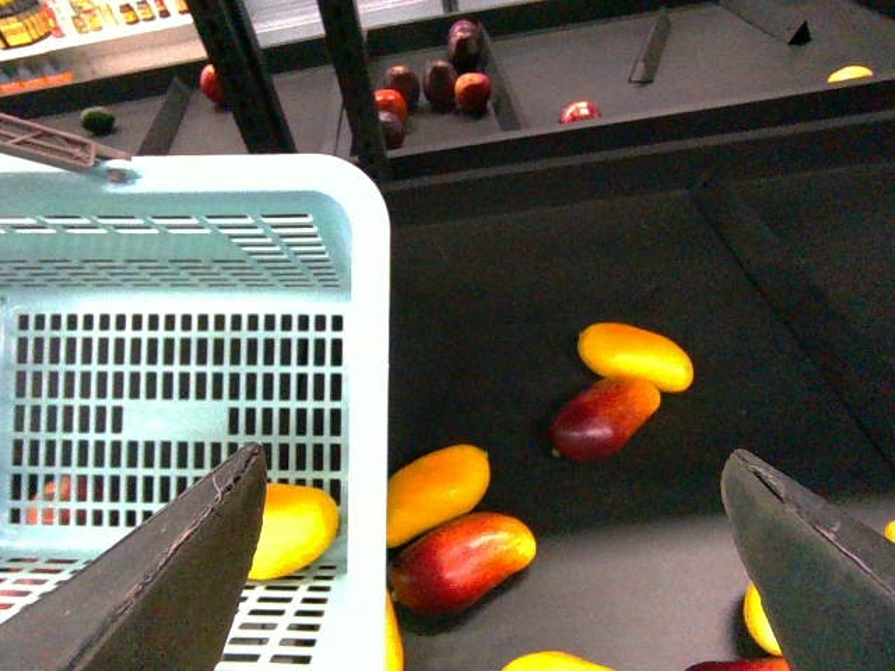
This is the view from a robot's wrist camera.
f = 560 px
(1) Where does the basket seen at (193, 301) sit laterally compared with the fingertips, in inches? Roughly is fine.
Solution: Looks like 9 inches to the left.
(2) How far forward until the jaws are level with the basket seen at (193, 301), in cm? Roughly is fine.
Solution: 35 centimetres more.
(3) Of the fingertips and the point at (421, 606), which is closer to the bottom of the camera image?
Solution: The point at (421, 606) is closer to the bottom edge than the fingertips.
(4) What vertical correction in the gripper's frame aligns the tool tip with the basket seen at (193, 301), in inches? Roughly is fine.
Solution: Move 5 inches down.
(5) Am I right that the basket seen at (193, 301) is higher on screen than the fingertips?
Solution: Yes.
